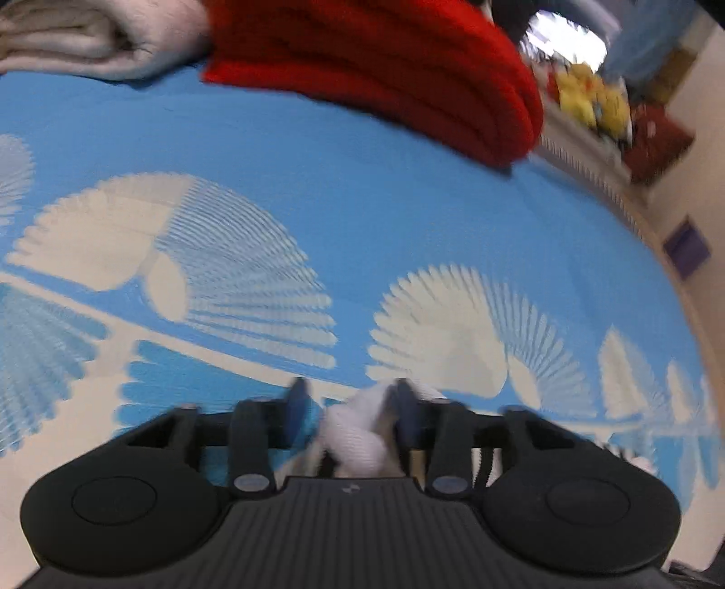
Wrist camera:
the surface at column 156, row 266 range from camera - 20.7 centimeters
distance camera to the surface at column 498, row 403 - 25.1 centimeters
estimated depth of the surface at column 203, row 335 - 19.5 centimeters
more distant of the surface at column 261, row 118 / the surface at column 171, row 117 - the surface at column 261, row 118
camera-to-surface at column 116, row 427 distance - 14.2 centimeters
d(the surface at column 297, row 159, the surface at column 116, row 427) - 30.4 centimeters
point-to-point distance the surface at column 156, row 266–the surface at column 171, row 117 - 23.3 centimeters
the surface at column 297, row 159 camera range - 33.6 centimeters
